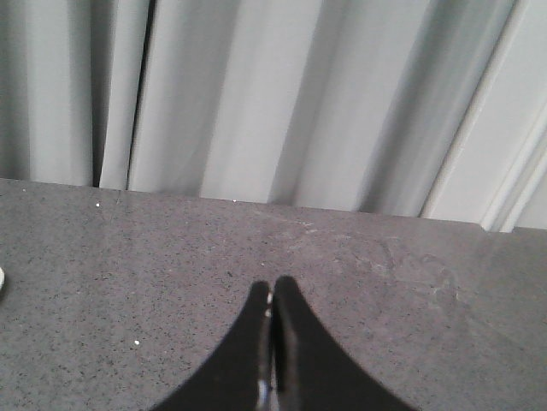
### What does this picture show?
A speckled grey-brown surface in front of pale vertical folds like a curtain, with a blurry dark pointed shape at the bottom and a bit of a white object at the left edge.

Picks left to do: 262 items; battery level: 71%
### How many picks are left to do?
There are 262 items left to pick.

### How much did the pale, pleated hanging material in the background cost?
The photo can't show what it cost, so I can't tell.

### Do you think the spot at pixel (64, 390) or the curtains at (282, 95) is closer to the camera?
The spot at pixel (64, 390) is closer.

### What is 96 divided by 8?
12

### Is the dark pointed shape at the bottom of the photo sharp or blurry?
Blurry, out of focus

